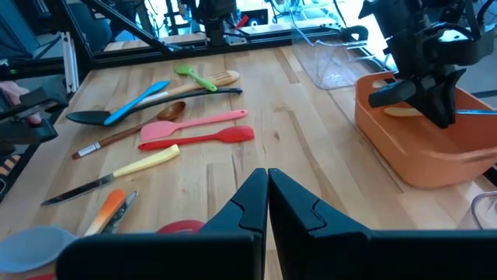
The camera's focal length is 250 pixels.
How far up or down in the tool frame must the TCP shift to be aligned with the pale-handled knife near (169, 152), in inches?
Down: 4.6 inches
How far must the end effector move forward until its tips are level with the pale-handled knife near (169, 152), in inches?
Approx. 11.6 inches
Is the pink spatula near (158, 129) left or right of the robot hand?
Left
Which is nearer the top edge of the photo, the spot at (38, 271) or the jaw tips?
The jaw tips
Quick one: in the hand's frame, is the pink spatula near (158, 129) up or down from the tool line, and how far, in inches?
Down: 3.8 inches
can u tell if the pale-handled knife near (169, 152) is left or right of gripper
Left
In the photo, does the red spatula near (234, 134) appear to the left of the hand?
Yes
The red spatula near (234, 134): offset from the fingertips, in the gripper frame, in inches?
Left: 1.4 inches, down: 3.9 inches and forward: 13.2 inches
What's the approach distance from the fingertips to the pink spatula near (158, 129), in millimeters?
Approx. 360 millimeters
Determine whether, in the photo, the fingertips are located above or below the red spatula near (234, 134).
Below
